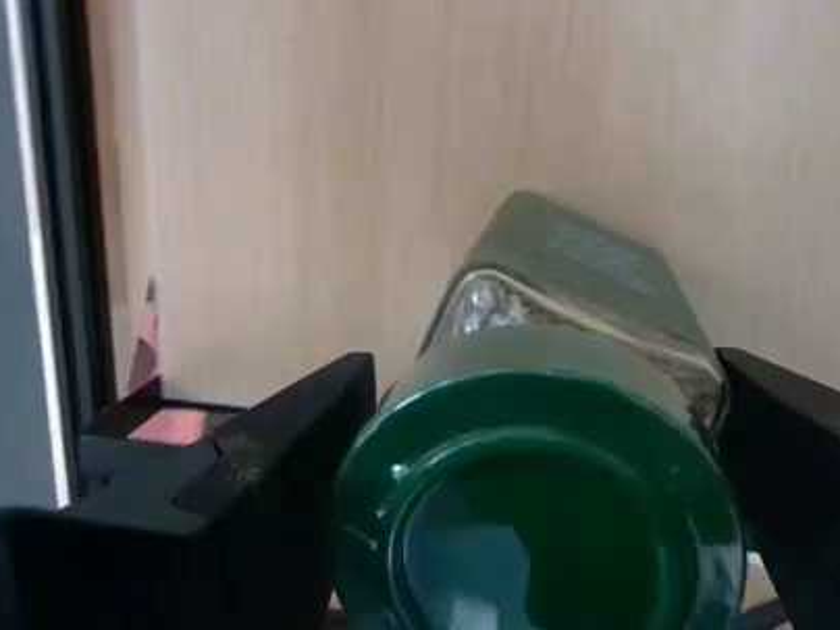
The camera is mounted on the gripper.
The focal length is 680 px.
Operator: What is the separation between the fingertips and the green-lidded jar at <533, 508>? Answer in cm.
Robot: roughly 4.1 cm
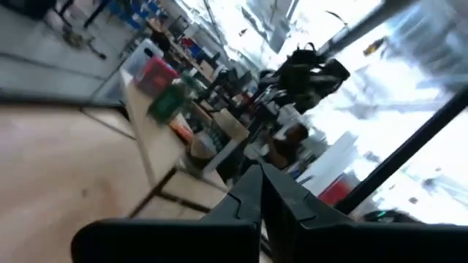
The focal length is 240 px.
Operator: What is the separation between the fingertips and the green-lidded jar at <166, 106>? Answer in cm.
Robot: roughly 35.7 cm
